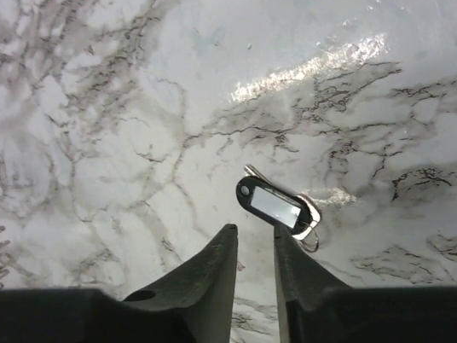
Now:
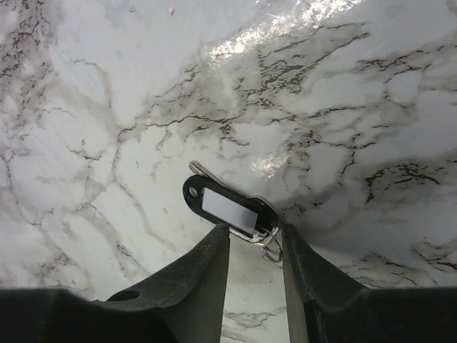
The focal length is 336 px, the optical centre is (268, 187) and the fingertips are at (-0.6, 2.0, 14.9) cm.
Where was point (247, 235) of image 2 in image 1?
[288, 228]
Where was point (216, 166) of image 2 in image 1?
[268, 169]
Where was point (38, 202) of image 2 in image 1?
[94, 200]
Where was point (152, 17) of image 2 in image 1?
[232, 50]
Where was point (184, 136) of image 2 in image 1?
[243, 144]
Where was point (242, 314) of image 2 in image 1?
[272, 306]
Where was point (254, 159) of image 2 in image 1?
[301, 164]
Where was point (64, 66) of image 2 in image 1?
[148, 84]
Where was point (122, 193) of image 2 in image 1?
[177, 192]
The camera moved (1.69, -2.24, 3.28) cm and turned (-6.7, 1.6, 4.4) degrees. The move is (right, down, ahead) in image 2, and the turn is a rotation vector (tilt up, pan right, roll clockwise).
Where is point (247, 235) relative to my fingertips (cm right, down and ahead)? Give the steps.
Same point in image 1: (288, 228)
Lens distortion: small
With the camera's turn undone = (288, 228) rotated by (6.7, -1.6, -4.4) degrees = (280, 187)
Disparity in y = 187 - 235 = -48 px
Pixels from centre = 187 - 187 = 0 px
Depth = (focal length × move down - pixels from centre × move ahead) / disparity = (336 × (-2.24) - 0 × 3.28) / (-48) = (-752.64 - 0) / (-48) = -752.64 / (-48) = 15.7 cm
Right of the camera = (x - centre x) × depth / focal length = (247 - 268) × 15.7 / 336 = -1.0 cm
Down from the camera = (y - centre y) × depth / focal length = (235 - 187) × 15.7 / 336 = 2.2 cm
From the fingertips = (right, down, depth) - fingertips = (-1.0, 2.2, 15.7) - (-0.6, 2.0, 14.9) = (-0.4, 0.2, 0.8) cm
Would the fingertips close on that exact spot? yes
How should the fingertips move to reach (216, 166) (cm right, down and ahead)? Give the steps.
Same point in image 1: (268, 169)
Lens distortion: small
With the camera's turn undone = (268, 169) rotated by (6.7, -1.6, -4.4) degrees = (256, 130)
Disparity in x = 256 - 216 = 40 px
Pixels from centre = 256 - 268 = -12 px
Depth = (focal length × move right - pixels from centre × move ahead) / disparity = (336 × 1.69 - (-12) × 3.28) / 40 = (567.84 - (-39.36)) / 40 = 607.2 / 40 = 15.2 cm
Right of the camera = (x - centre x) × depth / focal length = (216 - 268) × 15.2 / 336 = -2.4 cm
Down from the camera = (y - centre y) × depth / focal length = (166 - 187) × 15.2 / 336 = -0.9 cm
From the fingertips = (right, down, depth) - fingertips = (-2.4, -0.9, 15.2) - (-0.6, 2.0, 14.9) = (-1.8, -2.9, 0.3) cm
Would the fingertips close on that exact spot? no
